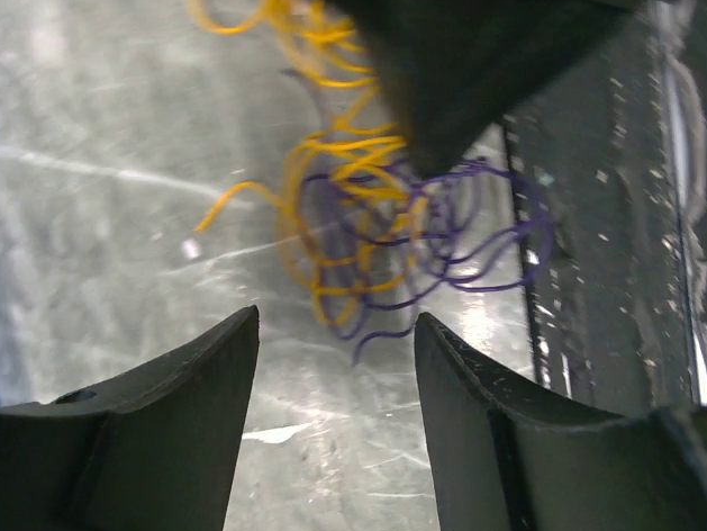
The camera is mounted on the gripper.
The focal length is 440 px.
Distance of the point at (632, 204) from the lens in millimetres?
176 millimetres
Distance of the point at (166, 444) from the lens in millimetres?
78 millimetres
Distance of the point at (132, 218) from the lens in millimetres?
184 millimetres
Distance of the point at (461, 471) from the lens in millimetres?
85 millimetres
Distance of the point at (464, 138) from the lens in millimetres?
141 millimetres
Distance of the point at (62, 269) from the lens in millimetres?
187 millimetres
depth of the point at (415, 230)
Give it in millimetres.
181 millimetres
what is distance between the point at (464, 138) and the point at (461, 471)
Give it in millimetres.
99 millimetres
